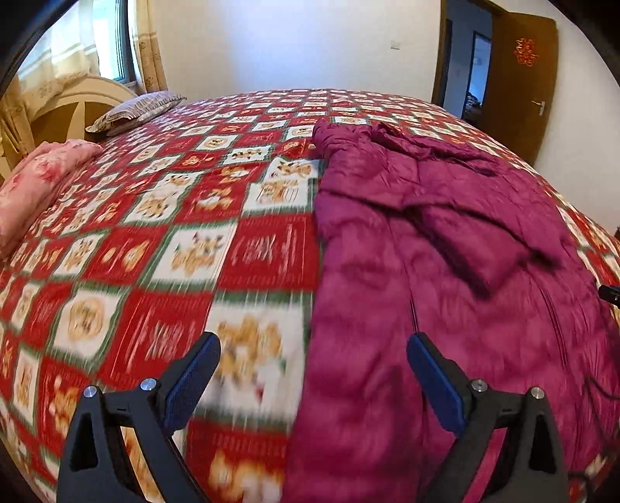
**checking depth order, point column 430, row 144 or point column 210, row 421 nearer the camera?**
point column 210, row 421

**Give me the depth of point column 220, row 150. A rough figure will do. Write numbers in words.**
sixteen inches

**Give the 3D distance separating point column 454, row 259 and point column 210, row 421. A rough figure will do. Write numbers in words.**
eight inches

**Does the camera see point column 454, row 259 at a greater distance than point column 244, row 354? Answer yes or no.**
yes

